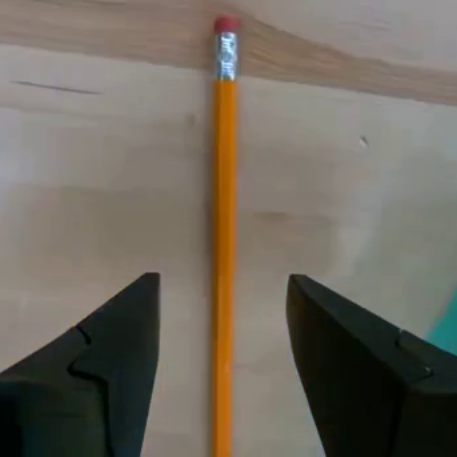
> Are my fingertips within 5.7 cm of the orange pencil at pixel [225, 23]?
No
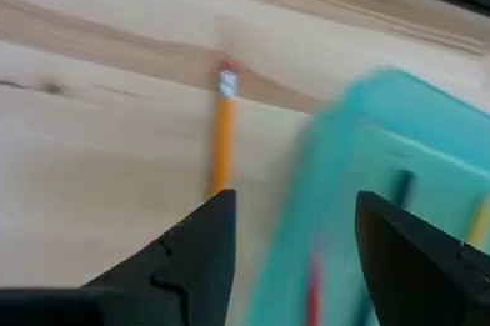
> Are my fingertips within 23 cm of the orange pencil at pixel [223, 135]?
Yes
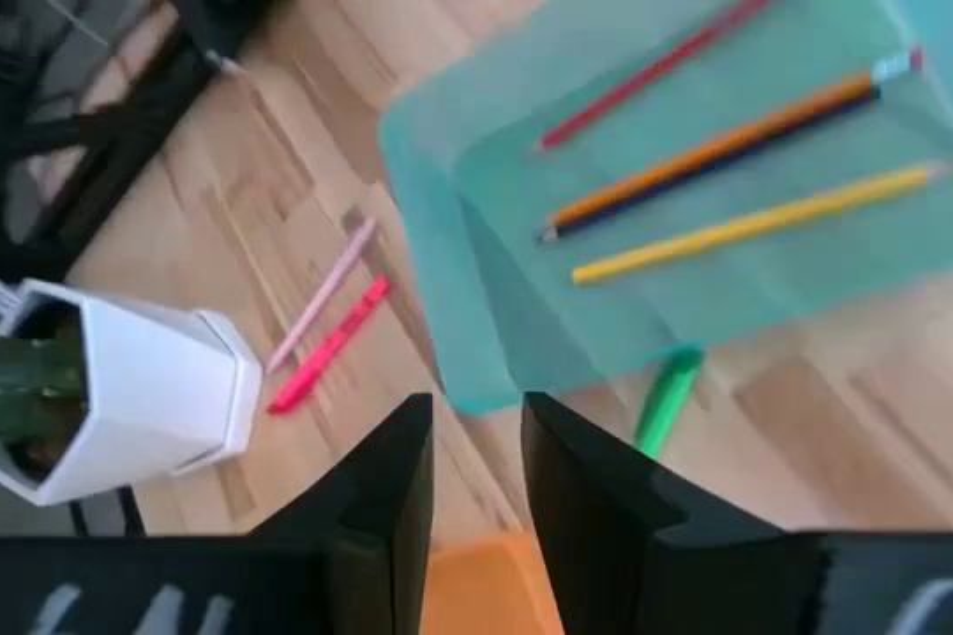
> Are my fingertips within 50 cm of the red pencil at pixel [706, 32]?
Yes
